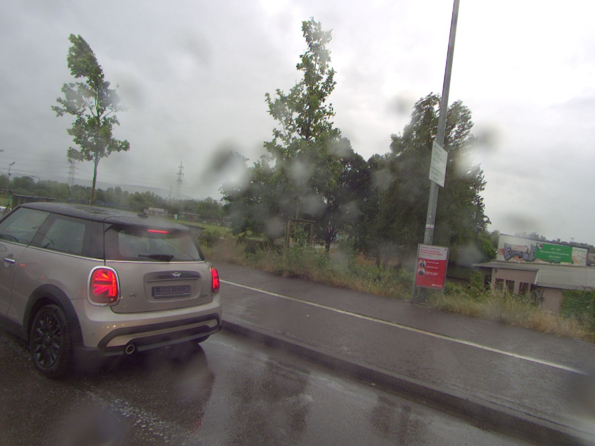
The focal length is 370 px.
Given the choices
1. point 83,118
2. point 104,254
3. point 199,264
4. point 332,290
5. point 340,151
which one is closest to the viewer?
point 104,254

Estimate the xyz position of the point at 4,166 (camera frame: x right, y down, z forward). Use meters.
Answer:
(-15.10, -2.81, 20.28)

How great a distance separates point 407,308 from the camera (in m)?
7.40

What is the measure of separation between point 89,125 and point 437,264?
1673 centimetres

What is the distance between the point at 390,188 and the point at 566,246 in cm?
3047

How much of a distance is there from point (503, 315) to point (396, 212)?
28.0 m

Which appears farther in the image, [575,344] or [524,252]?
[524,252]

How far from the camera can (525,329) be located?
6625 mm

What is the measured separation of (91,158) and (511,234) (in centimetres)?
5045

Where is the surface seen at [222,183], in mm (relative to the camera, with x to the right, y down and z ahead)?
(-8662, -4432, 44355)

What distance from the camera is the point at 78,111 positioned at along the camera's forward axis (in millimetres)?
17268

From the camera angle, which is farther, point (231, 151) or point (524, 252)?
point (524, 252)

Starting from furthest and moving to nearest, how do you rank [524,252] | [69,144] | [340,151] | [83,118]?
[524,252] > [69,144] > [83,118] > [340,151]

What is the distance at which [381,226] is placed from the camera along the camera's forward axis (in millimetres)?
34838

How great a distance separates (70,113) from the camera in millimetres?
17039

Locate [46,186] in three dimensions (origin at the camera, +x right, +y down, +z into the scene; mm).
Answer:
(-13695, -1916, 21304)

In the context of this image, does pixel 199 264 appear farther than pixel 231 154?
No

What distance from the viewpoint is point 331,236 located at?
140 feet

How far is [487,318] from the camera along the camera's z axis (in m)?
7.16

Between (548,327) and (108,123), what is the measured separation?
1925 centimetres

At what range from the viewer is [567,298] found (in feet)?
51.1

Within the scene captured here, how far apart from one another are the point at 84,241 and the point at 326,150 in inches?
339

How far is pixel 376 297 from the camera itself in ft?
26.6
